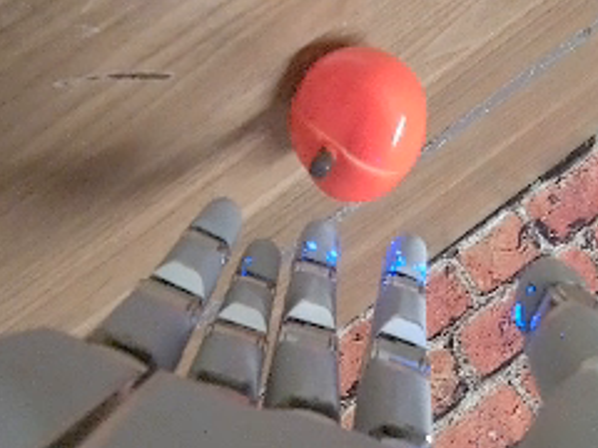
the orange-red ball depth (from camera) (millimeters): 210
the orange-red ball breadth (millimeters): 54
